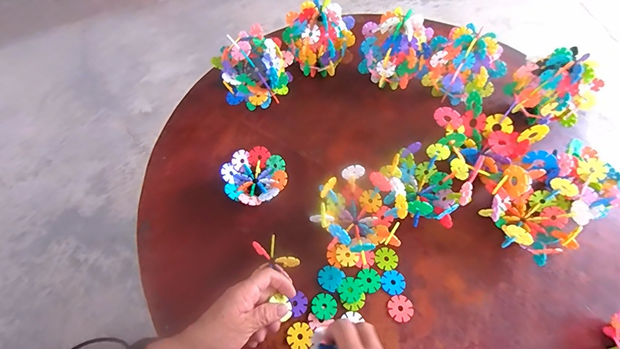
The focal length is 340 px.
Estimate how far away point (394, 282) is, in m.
0.455
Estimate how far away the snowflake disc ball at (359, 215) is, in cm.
46.9
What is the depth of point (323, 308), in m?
0.435
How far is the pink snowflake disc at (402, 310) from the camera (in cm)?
44.0
